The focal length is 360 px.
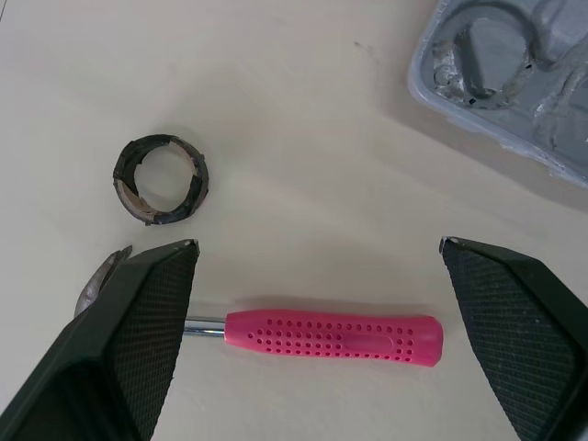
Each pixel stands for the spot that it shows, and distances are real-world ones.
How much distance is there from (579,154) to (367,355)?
0.131m

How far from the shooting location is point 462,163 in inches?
6.62

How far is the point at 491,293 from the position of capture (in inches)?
3.08

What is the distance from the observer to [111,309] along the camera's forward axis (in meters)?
0.063

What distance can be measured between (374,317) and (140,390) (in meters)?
0.130

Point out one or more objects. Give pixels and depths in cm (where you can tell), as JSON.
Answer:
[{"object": "black tape roll", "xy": [162, 179]}, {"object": "pink hammer", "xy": [332, 338], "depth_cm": 17.4}]

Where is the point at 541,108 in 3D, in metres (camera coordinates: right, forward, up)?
(0.108, 0.155, 0.049)

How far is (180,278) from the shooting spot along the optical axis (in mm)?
90

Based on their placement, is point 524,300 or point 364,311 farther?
point 364,311

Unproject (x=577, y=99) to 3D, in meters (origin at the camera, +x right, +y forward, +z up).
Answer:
(0.123, 0.154, 0.053)

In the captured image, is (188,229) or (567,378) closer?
(567,378)

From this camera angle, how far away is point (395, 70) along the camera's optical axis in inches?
6.60

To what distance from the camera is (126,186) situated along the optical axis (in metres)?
0.179

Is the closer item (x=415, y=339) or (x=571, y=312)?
(x=571, y=312)

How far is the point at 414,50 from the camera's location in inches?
6.55

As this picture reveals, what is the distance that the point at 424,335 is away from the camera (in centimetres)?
16.7

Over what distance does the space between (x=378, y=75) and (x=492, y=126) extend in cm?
5.6

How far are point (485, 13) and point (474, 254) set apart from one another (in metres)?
0.122
